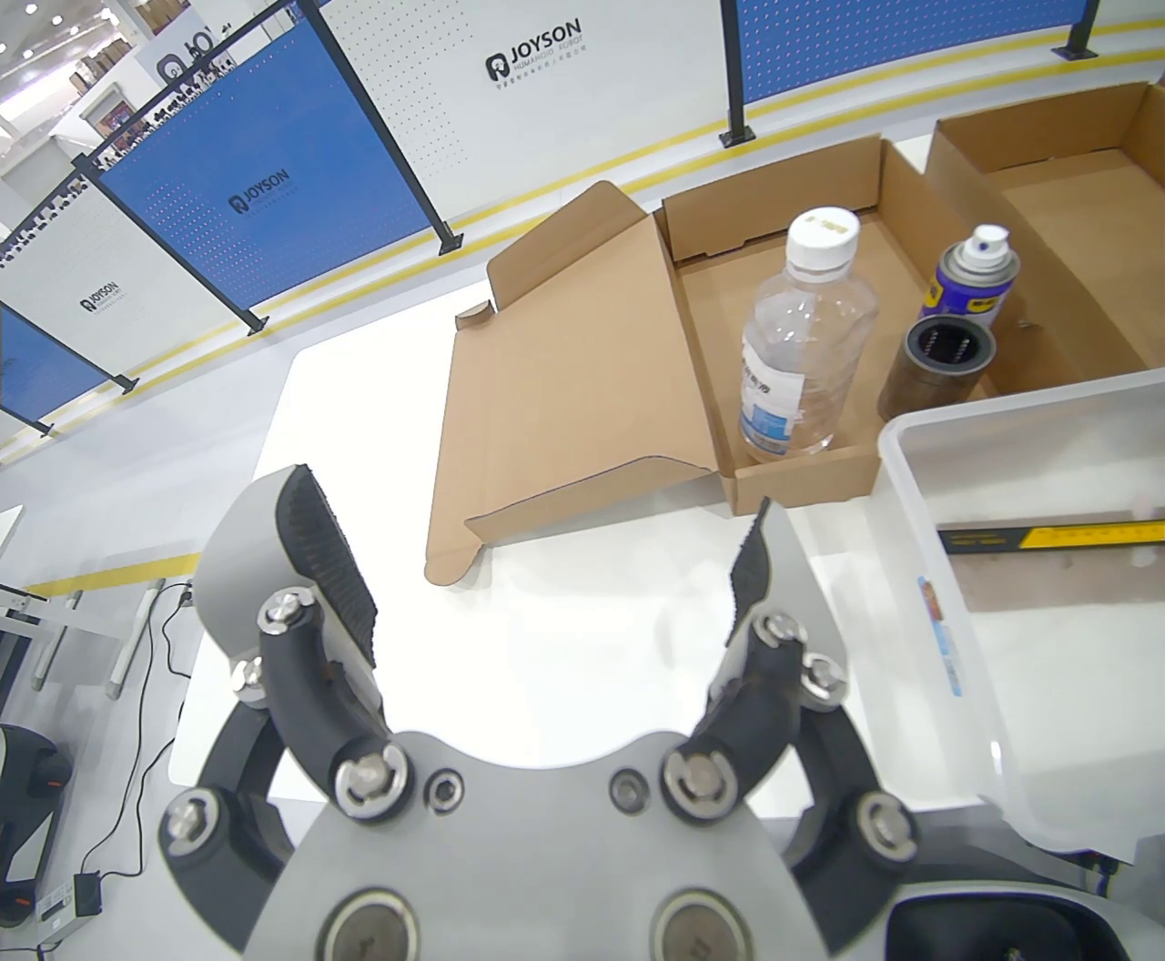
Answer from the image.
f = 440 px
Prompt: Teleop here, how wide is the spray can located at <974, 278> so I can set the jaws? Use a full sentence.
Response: A gripper closing on the spray can located at <974, 278> needs an opening of about 0.045 m.

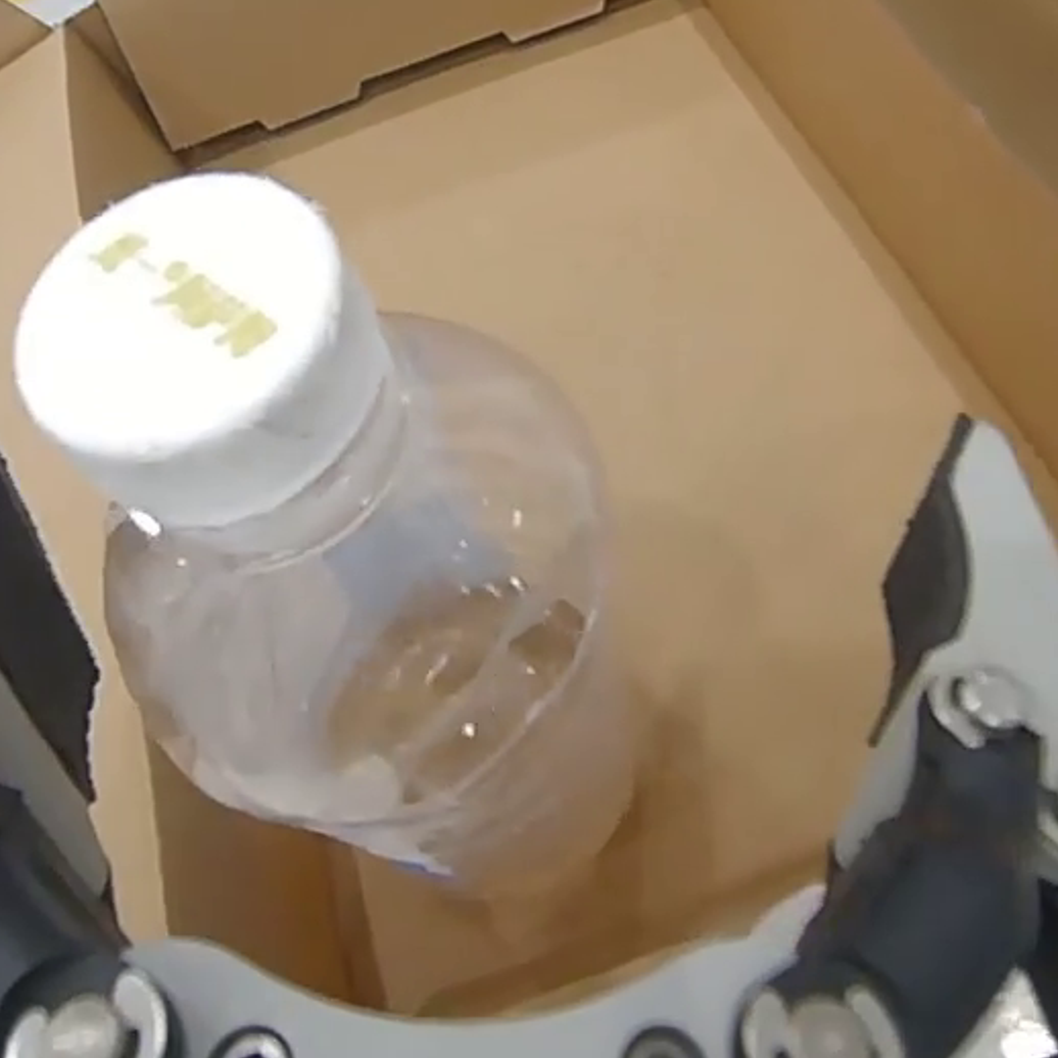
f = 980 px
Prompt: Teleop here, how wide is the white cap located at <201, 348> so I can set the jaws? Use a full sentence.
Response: A gripper closing on the white cap located at <201, 348> needs an opening of about 0.032 m.

